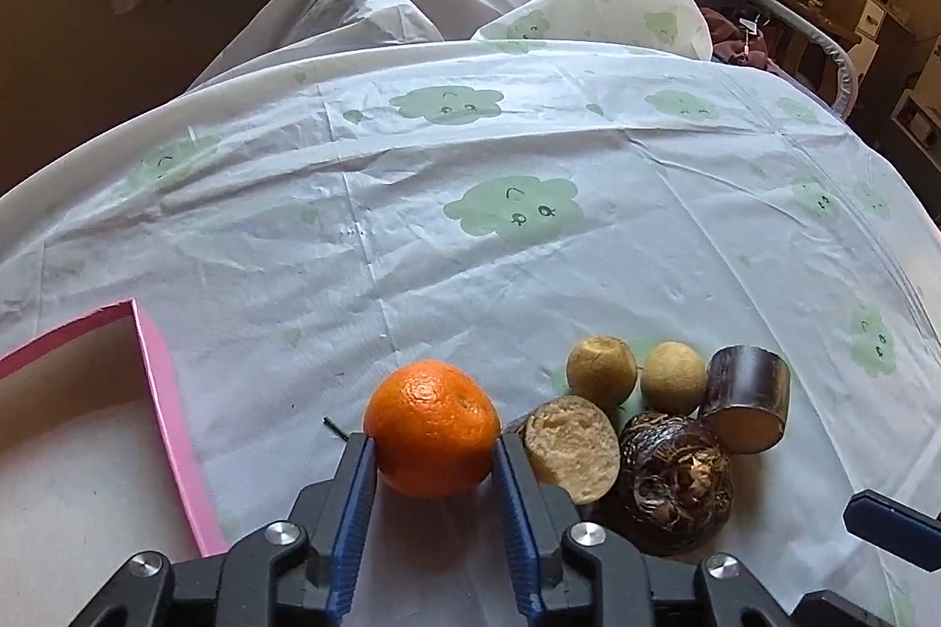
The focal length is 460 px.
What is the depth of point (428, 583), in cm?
12.2
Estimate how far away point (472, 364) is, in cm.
16.4
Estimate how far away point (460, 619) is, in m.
0.116
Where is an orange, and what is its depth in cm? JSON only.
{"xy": [433, 424], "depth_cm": 11.6}
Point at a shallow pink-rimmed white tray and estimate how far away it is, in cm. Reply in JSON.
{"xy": [54, 465], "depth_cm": 12.6}
